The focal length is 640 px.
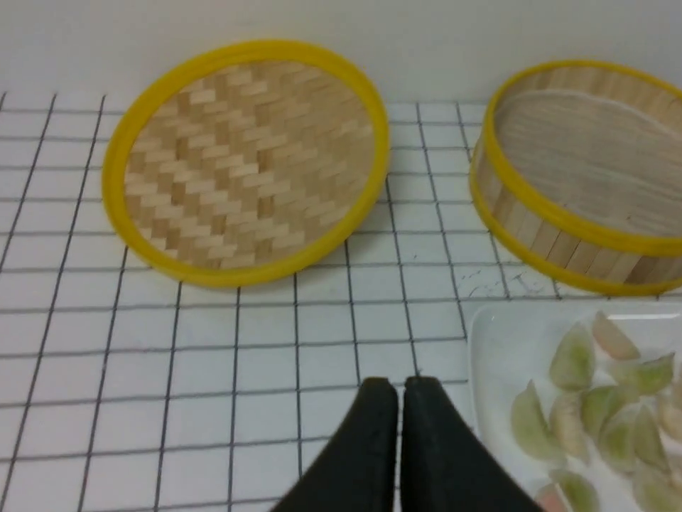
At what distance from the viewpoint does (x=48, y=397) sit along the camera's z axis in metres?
0.486

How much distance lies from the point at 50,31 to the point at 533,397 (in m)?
0.559

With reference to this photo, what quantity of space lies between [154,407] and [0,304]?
0.160 metres

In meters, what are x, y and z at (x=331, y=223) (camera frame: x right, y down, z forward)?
(-0.008, -0.028, 0.553)

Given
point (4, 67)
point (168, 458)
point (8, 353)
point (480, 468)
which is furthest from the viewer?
point (4, 67)

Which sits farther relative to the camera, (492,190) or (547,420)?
(492,190)

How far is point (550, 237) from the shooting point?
0.562 m

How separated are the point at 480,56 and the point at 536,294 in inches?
11.04

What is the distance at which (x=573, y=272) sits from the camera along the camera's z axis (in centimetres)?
57.3

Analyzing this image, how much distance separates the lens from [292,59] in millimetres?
644

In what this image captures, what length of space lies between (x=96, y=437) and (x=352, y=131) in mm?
332

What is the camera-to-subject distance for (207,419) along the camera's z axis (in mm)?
483

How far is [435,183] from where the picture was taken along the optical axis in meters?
0.659

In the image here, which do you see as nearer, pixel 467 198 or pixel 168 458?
pixel 168 458

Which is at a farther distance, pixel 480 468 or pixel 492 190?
pixel 492 190

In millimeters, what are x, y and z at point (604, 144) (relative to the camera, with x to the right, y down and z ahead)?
(283, -120, 673)

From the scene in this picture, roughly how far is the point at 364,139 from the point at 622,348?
0.292 metres

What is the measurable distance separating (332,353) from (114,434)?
0.559 feet

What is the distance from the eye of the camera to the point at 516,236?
0.591 metres

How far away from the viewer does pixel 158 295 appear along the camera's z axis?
0.550m

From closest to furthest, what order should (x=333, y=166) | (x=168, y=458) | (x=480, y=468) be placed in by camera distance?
(x=480, y=468), (x=168, y=458), (x=333, y=166)

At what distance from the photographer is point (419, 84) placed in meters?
0.719

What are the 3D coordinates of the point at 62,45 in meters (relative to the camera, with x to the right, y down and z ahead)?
(-0.272, -0.206, 0.657)
